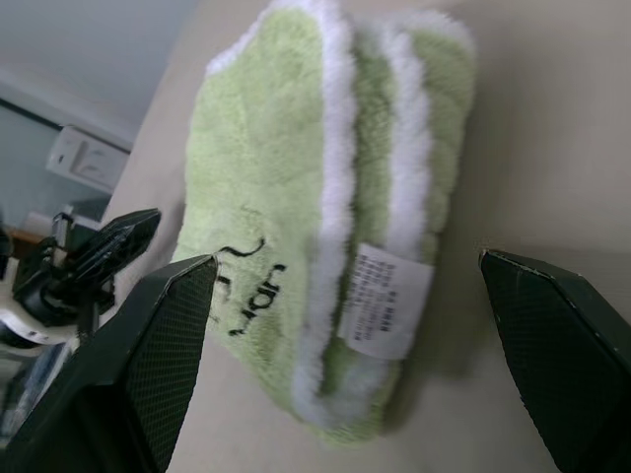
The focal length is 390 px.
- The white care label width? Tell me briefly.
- The real-world width of the white care label is close to 1.8 centimetres.
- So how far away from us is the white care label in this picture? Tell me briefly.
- The distance between the lens and the white care label is 9.2 centimetres.
